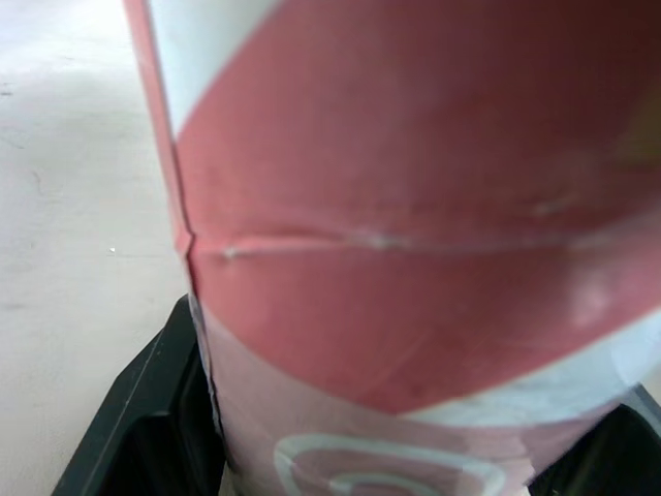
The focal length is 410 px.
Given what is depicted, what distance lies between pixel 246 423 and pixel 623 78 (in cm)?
6.5

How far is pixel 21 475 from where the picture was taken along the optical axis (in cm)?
7.8

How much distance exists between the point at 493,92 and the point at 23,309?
12.0 centimetres

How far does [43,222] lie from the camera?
0.128 metres

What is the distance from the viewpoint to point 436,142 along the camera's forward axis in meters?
0.045

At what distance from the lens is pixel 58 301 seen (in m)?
0.108

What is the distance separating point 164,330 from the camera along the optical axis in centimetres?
6.8

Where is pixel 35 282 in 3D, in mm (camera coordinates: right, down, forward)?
(-82, 10, 111)

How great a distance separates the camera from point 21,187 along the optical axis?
0.454 feet

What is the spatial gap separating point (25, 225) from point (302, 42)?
125 millimetres

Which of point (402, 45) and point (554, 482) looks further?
point (554, 482)

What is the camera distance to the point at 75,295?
110 millimetres

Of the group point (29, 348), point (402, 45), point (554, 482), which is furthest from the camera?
point (29, 348)

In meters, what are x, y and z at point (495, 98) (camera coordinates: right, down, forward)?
(0.018, -0.016, 0.044)

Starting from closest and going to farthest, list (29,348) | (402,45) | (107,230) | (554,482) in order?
(402,45) < (554,482) < (29,348) < (107,230)

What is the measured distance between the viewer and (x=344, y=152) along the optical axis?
0.153ft

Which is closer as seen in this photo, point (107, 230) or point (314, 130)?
point (314, 130)

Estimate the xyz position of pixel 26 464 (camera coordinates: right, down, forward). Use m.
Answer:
(-0.060, 0.043, 0.079)

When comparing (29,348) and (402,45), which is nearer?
(402,45)

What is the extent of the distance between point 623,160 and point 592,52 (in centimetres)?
1.3

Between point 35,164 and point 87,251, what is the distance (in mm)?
55

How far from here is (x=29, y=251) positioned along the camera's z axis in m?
0.119
